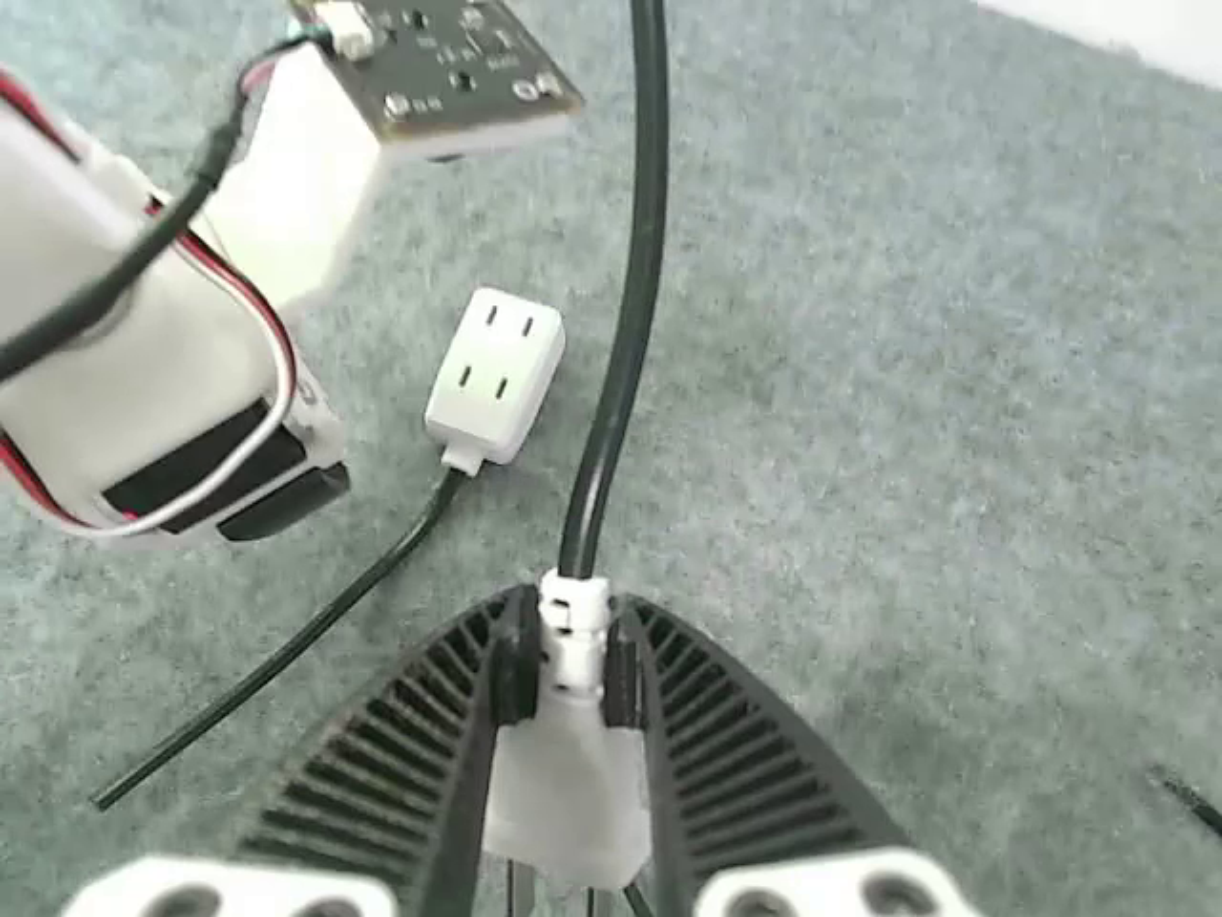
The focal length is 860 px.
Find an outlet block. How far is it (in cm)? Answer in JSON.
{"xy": [499, 373], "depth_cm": 27.3}
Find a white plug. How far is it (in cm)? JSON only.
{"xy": [564, 734], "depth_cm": 13.0}
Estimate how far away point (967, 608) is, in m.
0.250
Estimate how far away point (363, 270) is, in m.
0.311
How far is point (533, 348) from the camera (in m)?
0.276
